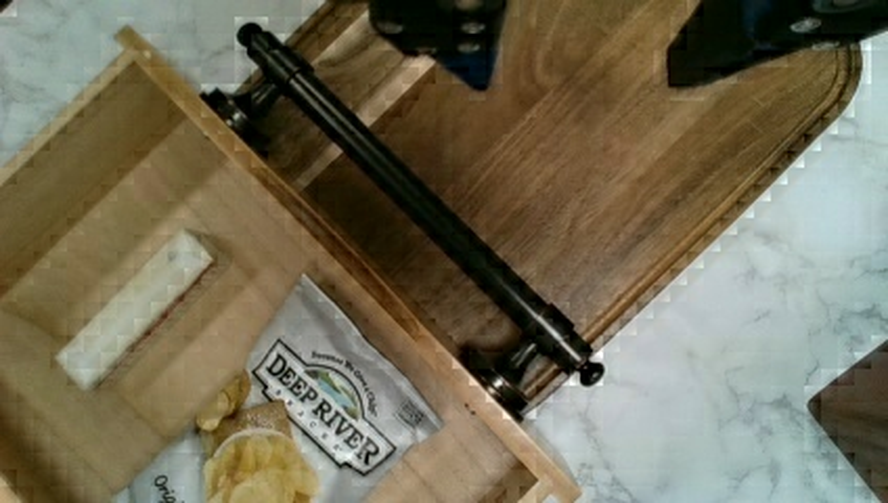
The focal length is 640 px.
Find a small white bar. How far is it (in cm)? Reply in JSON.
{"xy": [132, 309], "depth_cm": 40.2}
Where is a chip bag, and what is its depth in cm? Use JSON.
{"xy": [323, 405], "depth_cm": 39.3}
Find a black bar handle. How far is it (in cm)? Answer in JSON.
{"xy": [419, 214], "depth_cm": 38.1}
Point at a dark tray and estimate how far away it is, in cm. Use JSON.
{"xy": [629, 179], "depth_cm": 44.4}
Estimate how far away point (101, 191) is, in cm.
44.1
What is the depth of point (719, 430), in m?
0.437
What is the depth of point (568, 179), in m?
0.448
